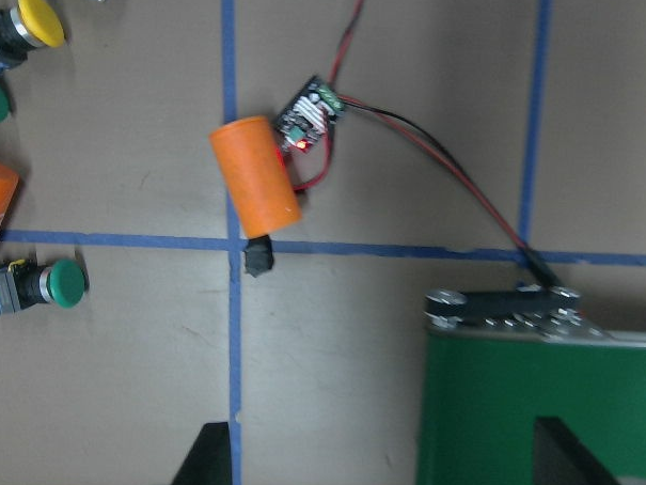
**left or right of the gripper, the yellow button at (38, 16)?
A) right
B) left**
B

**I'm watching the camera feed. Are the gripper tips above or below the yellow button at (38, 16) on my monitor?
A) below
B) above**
A

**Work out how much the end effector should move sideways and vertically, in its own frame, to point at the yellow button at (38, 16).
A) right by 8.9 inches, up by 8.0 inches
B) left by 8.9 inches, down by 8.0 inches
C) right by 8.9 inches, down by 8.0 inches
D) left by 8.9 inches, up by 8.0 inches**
D

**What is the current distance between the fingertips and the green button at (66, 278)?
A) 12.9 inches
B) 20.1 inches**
A

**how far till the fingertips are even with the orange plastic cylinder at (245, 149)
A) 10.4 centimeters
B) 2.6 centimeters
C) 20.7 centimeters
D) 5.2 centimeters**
C

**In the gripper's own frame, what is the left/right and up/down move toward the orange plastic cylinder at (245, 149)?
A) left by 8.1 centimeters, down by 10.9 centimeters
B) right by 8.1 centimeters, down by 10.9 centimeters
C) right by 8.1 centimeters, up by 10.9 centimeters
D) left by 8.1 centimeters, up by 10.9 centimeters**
D

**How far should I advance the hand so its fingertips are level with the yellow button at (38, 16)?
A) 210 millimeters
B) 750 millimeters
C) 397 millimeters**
A

